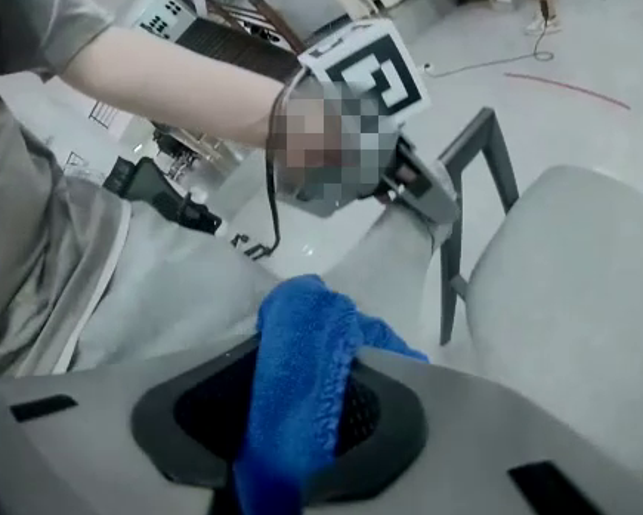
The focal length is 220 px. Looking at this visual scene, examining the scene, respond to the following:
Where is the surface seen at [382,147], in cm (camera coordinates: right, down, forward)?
(5.0, -8.4, 16.2)

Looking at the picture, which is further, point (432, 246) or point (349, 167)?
point (432, 246)

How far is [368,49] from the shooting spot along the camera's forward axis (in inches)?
4.67

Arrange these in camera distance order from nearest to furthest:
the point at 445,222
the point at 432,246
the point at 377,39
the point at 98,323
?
the point at 377,39
the point at 98,323
the point at 445,222
the point at 432,246

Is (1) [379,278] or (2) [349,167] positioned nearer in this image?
(2) [349,167]

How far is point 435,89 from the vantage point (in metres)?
1.187

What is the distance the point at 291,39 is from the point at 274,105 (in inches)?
162.61

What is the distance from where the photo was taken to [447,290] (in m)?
0.431

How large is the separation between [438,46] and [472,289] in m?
2.190

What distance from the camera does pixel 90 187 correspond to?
172 mm

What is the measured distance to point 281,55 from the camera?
10.549 feet

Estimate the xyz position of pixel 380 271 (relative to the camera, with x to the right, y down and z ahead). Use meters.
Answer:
(0.056, 0.014, 0.213)

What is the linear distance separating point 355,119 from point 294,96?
55 millimetres

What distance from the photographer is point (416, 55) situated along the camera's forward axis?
57.53 inches

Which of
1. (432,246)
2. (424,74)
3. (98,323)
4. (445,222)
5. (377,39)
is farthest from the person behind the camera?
(424,74)

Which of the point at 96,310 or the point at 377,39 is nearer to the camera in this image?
the point at 377,39

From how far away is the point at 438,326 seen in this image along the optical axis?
0.750 metres

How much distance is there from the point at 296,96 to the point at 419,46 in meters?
2.414

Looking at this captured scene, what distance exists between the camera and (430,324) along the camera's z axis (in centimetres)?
76.7

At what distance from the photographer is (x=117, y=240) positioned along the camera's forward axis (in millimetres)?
176

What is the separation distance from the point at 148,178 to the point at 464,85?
201.5 cm

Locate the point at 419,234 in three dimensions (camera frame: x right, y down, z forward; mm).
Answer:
(107, -23, 240)

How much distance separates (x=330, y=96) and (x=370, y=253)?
0.138 m
